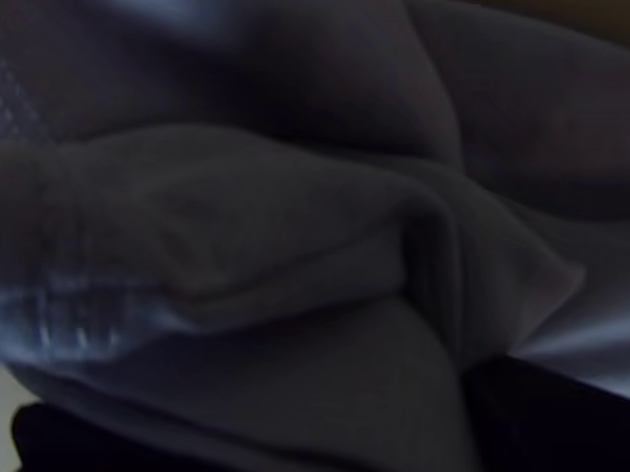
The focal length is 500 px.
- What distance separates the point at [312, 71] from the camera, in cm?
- Around 9 centimetres.
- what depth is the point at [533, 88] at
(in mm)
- Somewhere near 105 millimetres.
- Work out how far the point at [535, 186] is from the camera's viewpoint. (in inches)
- That's 4 inches.
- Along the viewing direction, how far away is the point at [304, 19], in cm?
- It's 9 centimetres away.
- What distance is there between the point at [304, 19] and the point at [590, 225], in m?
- ~0.08 metres
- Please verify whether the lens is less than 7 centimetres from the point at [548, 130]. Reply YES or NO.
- NO
